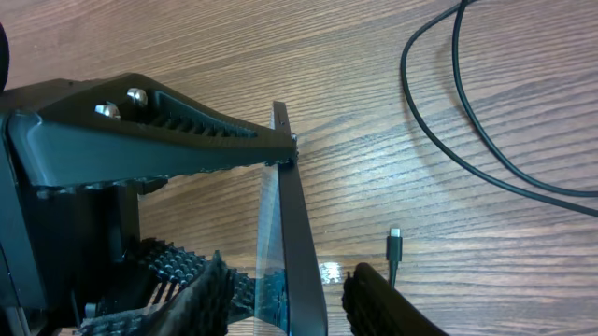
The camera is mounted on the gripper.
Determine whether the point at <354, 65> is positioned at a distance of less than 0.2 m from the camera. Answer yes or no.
no
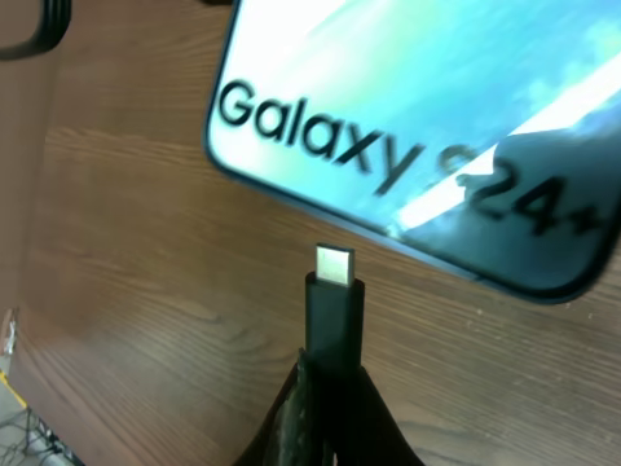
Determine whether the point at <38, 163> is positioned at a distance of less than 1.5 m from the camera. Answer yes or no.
yes
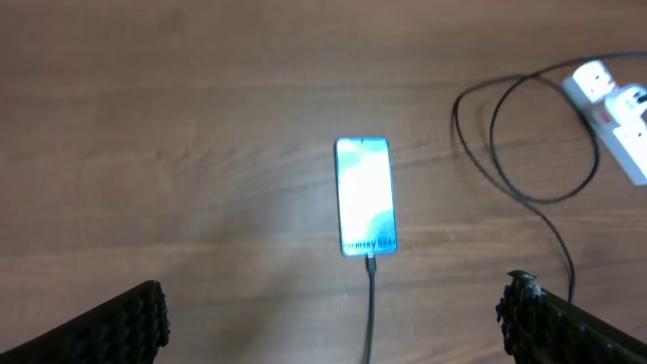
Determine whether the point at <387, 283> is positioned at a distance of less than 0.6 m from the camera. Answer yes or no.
yes
